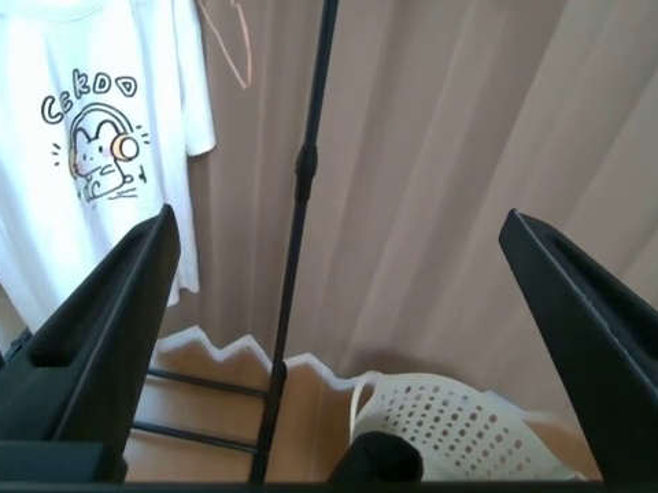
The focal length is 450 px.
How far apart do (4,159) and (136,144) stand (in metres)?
0.201

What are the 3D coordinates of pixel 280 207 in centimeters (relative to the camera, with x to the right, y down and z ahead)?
(-11.0, -8.9, 100.9)

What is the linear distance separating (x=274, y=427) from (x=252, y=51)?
2.993 feet

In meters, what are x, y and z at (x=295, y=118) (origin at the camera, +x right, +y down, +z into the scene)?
(-0.066, -0.251, 0.868)

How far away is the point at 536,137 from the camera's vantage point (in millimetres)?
821

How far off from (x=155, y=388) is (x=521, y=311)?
1001 mm

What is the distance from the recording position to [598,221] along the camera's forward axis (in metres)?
0.931

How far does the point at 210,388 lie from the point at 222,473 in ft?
0.792

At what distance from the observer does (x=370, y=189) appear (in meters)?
0.966

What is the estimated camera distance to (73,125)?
67.5 centimetres

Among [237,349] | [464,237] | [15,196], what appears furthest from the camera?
[237,349]

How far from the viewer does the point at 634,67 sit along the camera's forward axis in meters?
0.735

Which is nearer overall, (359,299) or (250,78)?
(250,78)

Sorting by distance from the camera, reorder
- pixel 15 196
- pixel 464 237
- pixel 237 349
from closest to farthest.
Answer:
pixel 15 196, pixel 464 237, pixel 237 349

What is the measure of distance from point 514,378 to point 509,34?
95.6 centimetres

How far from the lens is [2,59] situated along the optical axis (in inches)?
21.96

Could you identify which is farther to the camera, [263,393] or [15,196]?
[263,393]

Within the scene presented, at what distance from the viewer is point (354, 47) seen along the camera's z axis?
774mm

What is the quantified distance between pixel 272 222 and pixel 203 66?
15.52 inches

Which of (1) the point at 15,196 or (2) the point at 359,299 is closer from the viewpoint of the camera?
(1) the point at 15,196

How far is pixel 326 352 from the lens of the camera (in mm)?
1325

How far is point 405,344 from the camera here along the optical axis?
1.230 m

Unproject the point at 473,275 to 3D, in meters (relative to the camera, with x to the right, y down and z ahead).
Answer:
(0.332, 0.068, 1.039)
